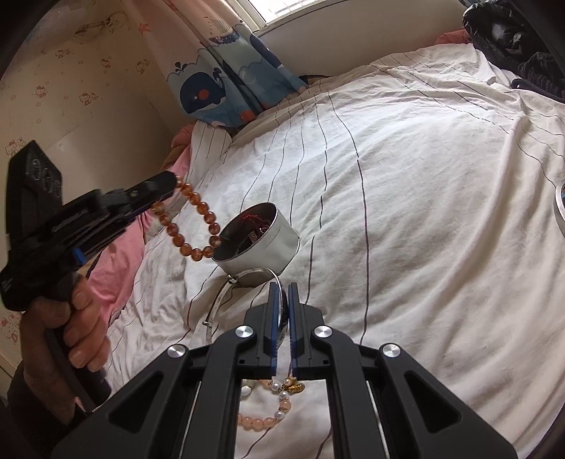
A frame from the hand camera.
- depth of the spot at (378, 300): 5.8 in
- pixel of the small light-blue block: no small light-blue block in view
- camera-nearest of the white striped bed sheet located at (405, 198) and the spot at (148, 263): the white striped bed sheet located at (405, 198)
